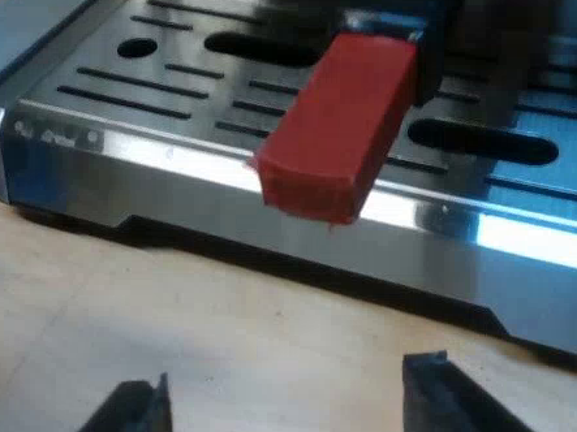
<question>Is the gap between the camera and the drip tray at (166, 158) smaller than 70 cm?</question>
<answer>Yep</answer>
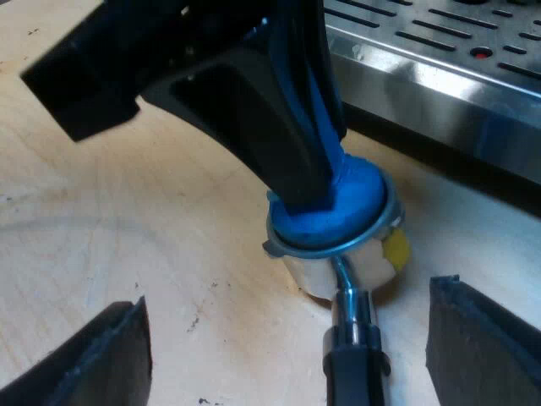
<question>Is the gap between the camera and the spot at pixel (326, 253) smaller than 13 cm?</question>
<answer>Nope</answer>
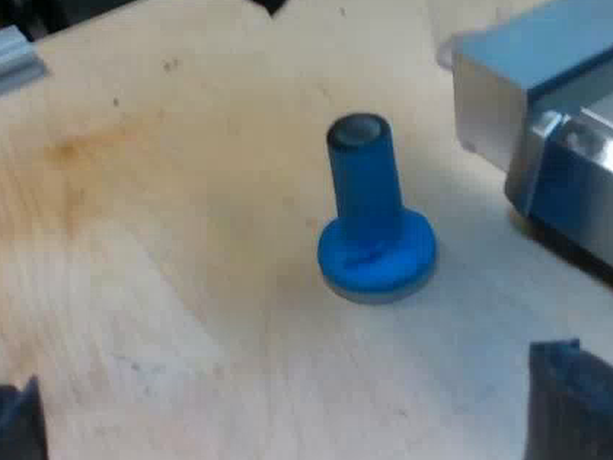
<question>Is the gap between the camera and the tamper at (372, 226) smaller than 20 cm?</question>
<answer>Nope</answer>
